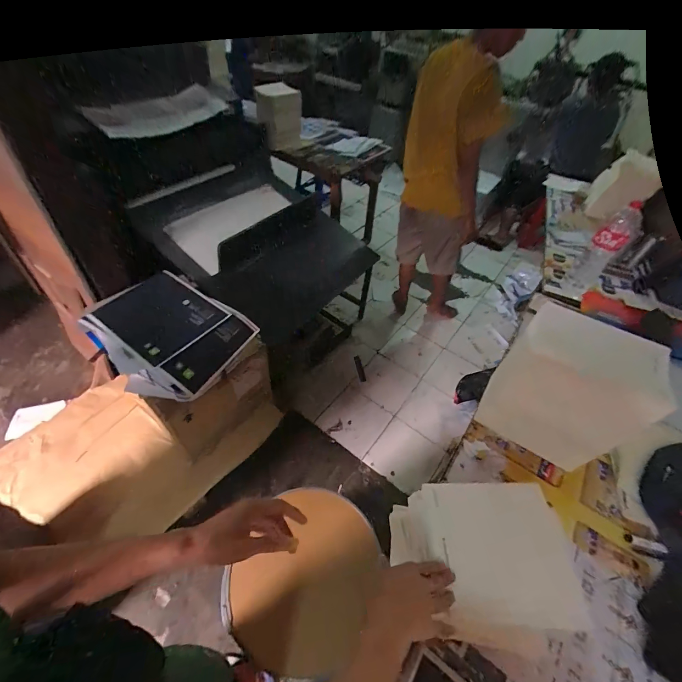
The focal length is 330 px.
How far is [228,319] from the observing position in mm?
1088

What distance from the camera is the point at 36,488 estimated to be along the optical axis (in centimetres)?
129.7

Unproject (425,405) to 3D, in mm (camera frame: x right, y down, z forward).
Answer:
(467, 358, 1811)

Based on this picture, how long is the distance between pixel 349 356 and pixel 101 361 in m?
1.367

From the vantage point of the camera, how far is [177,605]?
1.203m

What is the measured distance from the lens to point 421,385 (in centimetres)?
204.9

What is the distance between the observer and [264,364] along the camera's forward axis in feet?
4.473

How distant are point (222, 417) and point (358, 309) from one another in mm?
1353

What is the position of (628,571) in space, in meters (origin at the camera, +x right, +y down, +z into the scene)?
(0.547, 0.439, 0.622)

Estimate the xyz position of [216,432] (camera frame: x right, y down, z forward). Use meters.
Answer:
(-0.527, 0.387, 1.384)

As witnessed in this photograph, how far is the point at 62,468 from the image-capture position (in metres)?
1.369

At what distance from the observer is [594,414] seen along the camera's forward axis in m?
0.685

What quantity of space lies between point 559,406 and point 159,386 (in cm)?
117.5

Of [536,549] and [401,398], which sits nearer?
[536,549]

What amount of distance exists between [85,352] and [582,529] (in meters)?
2.412

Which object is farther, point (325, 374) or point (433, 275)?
point (433, 275)

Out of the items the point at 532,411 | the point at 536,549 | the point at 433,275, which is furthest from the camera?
the point at 433,275

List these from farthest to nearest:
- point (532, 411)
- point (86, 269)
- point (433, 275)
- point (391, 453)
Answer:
point (433, 275) > point (391, 453) > point (86, 269) > point (532, 411)

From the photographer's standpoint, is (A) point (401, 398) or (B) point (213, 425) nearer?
(B) point (213, 425)

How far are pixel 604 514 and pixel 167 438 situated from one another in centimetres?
156.2

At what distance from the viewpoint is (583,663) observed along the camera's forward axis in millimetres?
529

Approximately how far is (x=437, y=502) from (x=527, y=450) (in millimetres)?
307

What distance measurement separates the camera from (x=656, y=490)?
0.719 meters
